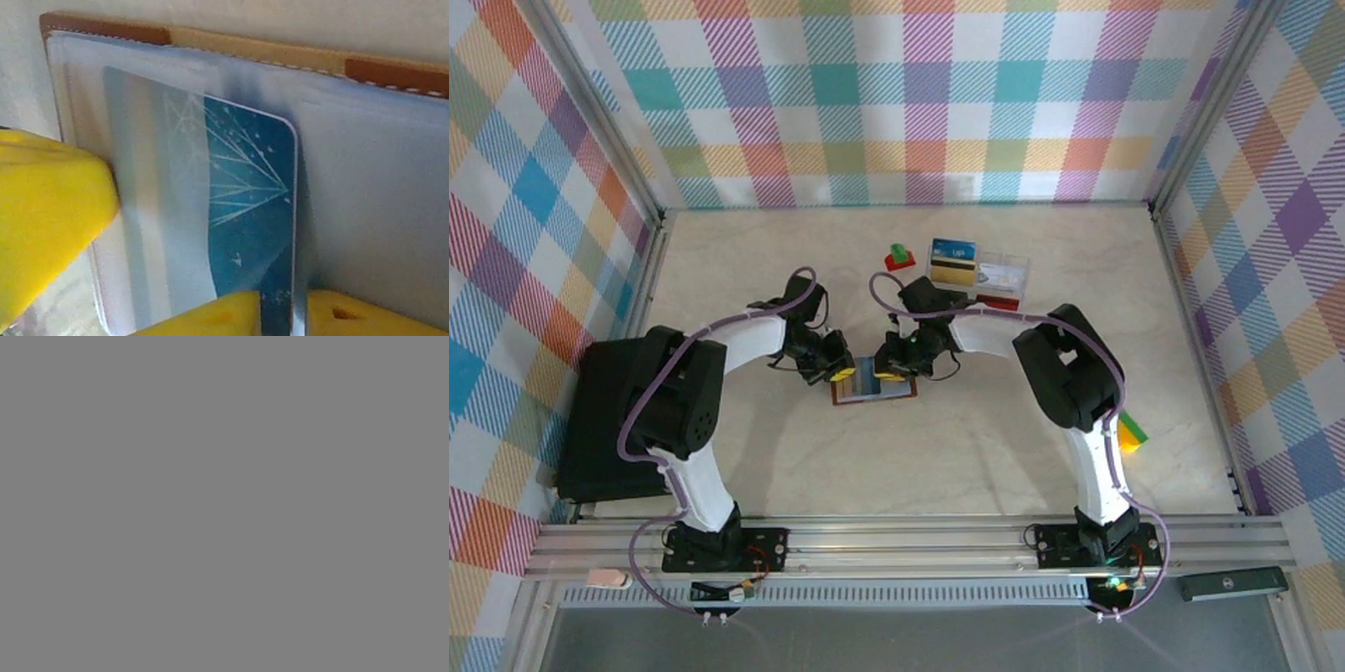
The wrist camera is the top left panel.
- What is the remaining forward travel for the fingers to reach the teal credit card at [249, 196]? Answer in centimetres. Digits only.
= 0.9
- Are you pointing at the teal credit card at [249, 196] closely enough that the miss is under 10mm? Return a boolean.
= False
